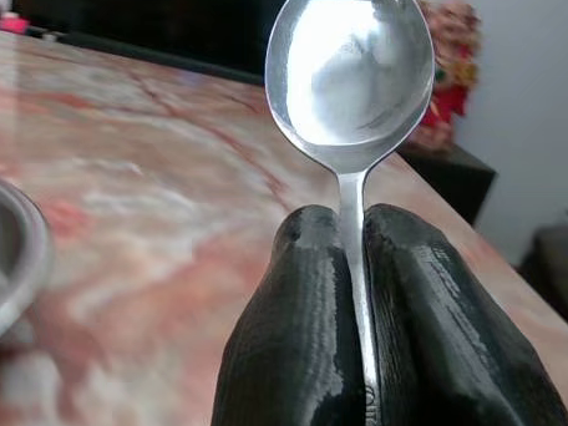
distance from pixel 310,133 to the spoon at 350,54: 0.9 inches
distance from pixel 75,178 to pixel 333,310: 13.1 inches
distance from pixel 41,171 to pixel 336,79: 11.4 inches
